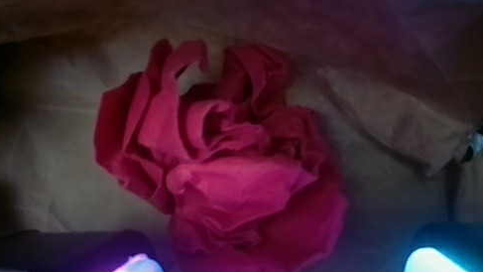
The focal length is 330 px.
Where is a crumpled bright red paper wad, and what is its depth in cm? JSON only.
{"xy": [227, 170], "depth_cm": 6.4}
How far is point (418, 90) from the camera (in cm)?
8.8
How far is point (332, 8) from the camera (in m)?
0.078
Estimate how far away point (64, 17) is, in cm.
8.1
